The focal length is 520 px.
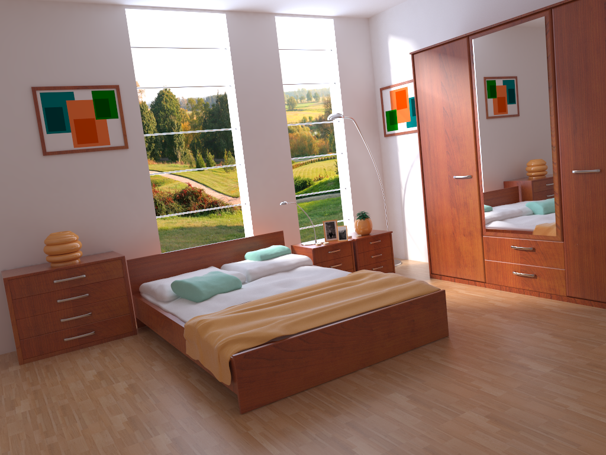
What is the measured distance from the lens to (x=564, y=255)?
11.9 feet

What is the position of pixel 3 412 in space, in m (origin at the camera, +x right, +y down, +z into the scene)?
(-1.65, 1.02, 2.88)

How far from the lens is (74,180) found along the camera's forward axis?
4.15 metres

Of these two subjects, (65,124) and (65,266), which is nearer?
(65,266)

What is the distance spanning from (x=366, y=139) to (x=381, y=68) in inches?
29.7

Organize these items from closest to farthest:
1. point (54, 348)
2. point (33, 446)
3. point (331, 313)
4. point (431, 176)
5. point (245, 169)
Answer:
1. point (33, 446)
2. point (331, 313)
3. point (54, 348)
4. point (431, 176)
5. point (245, 169)

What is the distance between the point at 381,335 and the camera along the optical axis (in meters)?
2.97

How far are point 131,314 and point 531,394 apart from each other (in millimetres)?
2865

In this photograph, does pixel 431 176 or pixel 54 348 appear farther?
pixel 431 176

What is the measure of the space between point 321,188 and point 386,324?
4549 mm

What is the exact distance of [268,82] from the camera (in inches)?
197

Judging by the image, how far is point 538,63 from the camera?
354 cm

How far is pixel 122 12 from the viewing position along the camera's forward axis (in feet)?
14.0

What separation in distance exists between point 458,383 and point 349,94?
3628 mm

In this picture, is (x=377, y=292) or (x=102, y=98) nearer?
(x=377, y=292)

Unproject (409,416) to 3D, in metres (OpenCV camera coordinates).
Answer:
(0.48, 0.84, 2.33)

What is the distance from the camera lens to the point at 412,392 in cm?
256

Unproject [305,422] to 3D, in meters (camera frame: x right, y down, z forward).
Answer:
(0.01, 0.89, 2.39)

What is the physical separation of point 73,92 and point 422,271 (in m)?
3.44

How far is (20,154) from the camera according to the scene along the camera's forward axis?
12.9ft

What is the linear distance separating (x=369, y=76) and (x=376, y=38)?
388mm

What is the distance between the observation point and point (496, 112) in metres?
3.89

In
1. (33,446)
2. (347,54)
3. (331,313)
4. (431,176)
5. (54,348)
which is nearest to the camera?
(33,446)
